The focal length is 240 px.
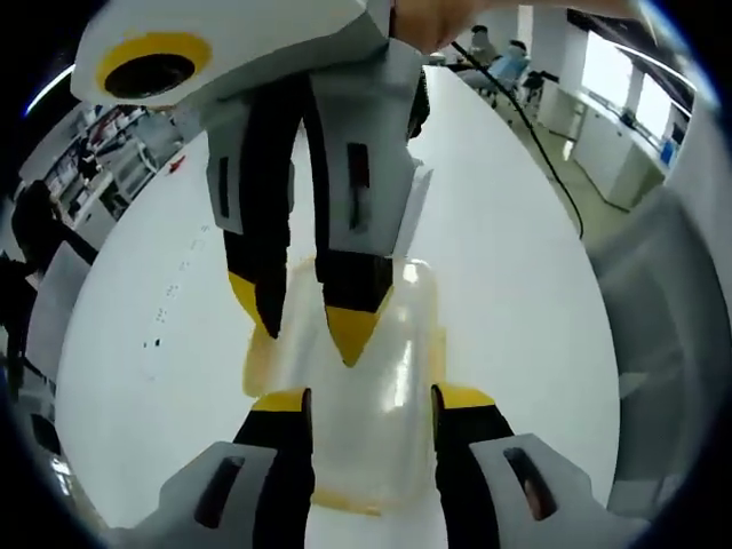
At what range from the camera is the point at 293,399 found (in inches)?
3.49

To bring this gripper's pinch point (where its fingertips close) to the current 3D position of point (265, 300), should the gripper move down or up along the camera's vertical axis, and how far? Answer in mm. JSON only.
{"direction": "up", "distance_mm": 37}

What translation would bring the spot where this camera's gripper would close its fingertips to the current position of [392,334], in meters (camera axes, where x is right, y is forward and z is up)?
(0.022, 0.100, -0.005)

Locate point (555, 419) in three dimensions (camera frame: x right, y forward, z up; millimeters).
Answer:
(179, 154, -140)

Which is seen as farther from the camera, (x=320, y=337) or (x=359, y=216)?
(x=320, y=337)

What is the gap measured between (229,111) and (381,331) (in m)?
0.209

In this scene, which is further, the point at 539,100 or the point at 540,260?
the point at 539,100

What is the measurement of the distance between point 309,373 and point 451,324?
0.143 metres

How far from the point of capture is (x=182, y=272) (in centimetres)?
29.1

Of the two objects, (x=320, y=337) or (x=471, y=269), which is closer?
(x=320, y=337)

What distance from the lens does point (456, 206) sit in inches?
12.37

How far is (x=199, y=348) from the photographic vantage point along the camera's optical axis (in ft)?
0.736

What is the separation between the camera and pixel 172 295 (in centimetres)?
26.9

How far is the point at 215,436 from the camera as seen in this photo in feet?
0.553

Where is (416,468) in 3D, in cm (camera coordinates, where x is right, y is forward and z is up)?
(3.7, 15.3, -16.1)

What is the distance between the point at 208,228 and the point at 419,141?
427 mm

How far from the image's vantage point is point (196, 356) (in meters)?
0.219

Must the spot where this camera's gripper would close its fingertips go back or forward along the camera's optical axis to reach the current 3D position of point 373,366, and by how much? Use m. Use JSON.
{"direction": "forward", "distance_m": 0.084}

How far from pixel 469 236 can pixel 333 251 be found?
244mm

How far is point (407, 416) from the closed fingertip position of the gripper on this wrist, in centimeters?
9.6

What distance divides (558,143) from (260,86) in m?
3.794

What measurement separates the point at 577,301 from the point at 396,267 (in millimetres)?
234

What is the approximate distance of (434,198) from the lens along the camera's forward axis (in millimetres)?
326

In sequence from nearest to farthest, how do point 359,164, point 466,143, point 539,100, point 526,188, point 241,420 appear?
point 359,164, point 241,420, point 526,188, point 466,143, point 539,100

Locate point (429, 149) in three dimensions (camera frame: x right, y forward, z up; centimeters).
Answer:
(10.9, 40.8, 24.0)

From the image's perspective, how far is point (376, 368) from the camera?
0.207 meters

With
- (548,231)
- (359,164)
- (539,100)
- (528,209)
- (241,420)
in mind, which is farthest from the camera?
(539,100)
